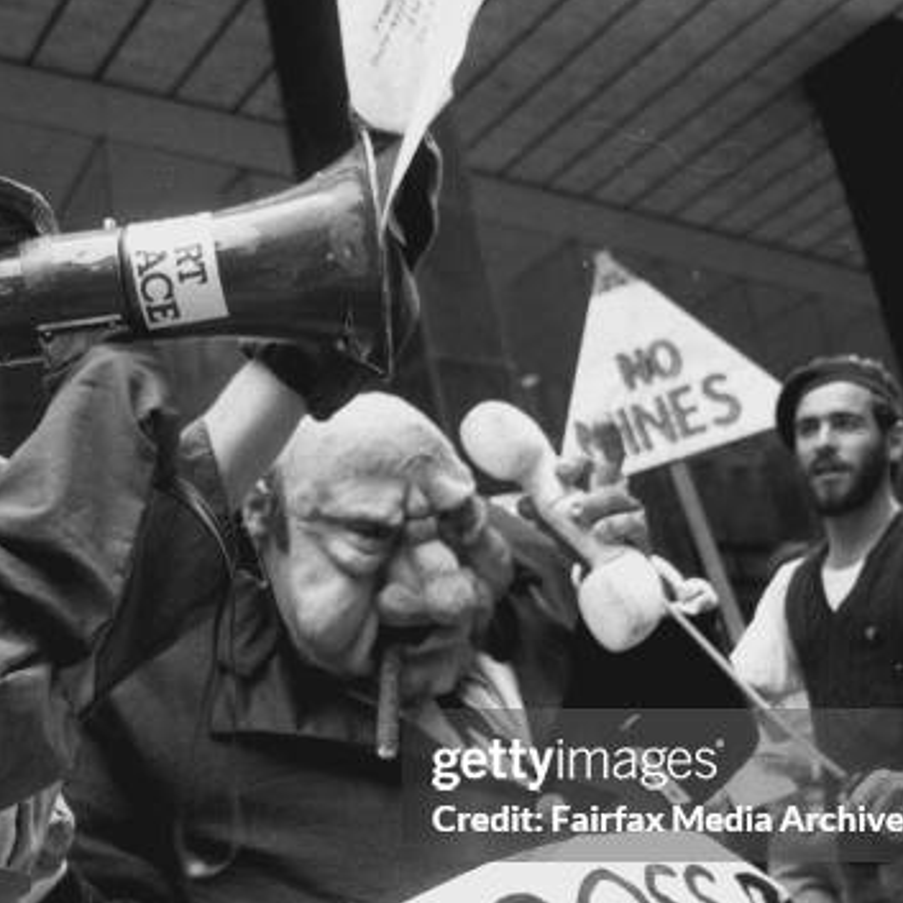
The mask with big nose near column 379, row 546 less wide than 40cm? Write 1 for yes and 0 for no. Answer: 1
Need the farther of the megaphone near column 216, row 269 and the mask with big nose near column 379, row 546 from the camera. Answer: the mask with big nose
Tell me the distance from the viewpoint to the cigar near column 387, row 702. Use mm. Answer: 2347mm
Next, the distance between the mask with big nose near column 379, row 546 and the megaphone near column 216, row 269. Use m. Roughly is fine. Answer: 0.76m
